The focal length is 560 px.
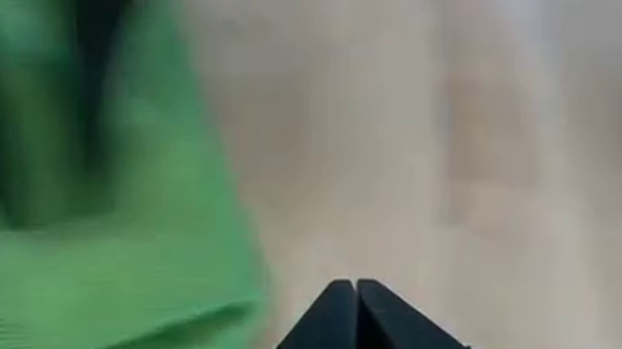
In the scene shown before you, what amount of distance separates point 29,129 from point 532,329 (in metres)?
0.170

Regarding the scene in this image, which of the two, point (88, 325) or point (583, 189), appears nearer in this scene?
point (88, 325)

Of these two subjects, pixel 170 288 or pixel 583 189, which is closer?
pixel 170 288

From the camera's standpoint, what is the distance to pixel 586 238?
0.181 metres

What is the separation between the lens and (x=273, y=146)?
0.190m

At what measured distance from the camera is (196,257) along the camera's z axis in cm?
16.2

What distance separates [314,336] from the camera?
7.9 cm

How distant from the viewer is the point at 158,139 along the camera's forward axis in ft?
0.606

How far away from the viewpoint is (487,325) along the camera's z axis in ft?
0.526

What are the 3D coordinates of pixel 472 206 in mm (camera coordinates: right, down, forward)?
(53, 11, 183)

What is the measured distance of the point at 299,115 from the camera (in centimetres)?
19.9

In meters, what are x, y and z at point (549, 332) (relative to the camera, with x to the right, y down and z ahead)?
(0.070, 0.047, 0.161)

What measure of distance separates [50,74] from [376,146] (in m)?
0.116

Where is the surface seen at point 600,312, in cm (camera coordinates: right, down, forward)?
(8.8, 4.2, 16.6)

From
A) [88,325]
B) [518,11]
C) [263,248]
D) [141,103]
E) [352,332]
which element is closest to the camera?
[352,332]

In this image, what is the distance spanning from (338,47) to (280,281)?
0.331ft

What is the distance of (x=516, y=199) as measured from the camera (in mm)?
187

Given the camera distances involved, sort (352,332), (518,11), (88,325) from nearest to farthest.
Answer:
(352,332)
(88,325)
(518,11)

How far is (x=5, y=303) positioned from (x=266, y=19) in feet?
0.460

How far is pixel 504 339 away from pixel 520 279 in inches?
0.82

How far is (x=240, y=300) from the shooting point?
0.155 m

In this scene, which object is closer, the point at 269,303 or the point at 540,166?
the point at 269,303

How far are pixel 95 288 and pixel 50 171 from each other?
44 millimetres
